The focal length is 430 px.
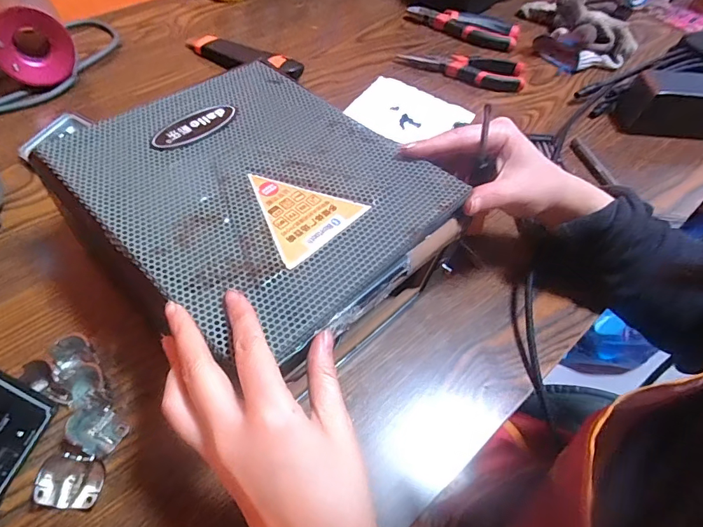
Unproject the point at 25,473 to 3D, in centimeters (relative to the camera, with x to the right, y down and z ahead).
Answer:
(-21.0, 13.5, 25.0)

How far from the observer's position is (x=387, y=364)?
0.337 m

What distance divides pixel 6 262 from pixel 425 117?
0.449 meters

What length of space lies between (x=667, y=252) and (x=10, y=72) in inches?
25.18

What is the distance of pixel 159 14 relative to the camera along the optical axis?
23.42 inches

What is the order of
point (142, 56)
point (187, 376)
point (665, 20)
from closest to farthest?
point (187, 376)
point (142, 56)
point (665, 20)

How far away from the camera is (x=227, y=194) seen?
0.278 meters

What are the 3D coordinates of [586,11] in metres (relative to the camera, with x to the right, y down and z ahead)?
(0.293, -0.315, 0.593)

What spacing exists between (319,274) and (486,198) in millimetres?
129

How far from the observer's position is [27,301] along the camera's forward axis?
0.321 meters

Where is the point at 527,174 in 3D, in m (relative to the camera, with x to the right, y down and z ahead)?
(0.124, -0.063, 0.326)

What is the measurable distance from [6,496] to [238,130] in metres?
0.287

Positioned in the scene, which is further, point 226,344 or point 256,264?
point 256,264

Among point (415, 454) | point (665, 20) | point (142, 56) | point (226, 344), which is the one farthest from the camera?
point (665, 20)

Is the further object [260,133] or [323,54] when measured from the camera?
[323,54]

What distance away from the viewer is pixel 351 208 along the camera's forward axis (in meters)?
0.281

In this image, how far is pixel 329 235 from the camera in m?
0.266

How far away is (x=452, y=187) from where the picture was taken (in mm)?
297

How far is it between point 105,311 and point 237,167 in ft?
0.513

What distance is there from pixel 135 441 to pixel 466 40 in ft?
2.056

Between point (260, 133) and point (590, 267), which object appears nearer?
point (260, 133)

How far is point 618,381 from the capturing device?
0.558 meters

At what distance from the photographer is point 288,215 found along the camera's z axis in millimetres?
275
